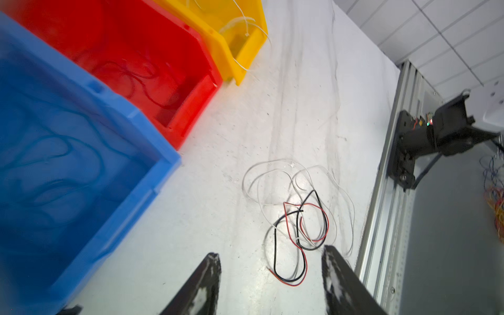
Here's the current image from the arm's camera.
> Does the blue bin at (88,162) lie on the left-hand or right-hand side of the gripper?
left
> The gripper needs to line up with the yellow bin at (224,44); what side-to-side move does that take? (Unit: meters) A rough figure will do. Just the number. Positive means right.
-0.05
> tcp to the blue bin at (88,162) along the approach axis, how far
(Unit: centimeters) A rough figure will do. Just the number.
12
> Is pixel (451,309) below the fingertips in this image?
yes
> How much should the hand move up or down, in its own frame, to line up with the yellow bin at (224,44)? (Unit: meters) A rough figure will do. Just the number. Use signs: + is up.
0.11
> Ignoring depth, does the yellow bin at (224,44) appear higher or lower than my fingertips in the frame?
higher
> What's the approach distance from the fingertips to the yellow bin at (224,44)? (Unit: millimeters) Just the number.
197
